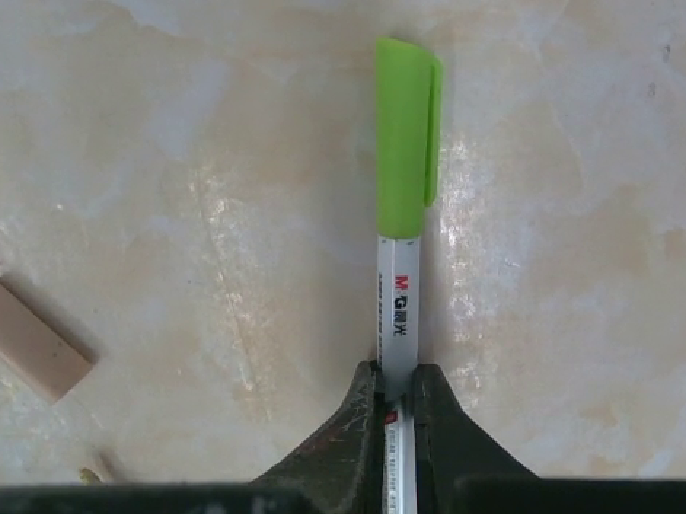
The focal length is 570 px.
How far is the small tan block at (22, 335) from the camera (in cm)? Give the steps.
Physical span ≈ 1.3 cm
Edges: (1, 360), (38, 318)
Span in the image = √((38 - 1)² + (360 - 318)²) = 56 px
Depth = focal length · physical span / span in the image = 570 · 1.3 / 56 = 13.2 cm
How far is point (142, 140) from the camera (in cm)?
12.6
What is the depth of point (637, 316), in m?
0.154
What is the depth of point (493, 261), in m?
0.145
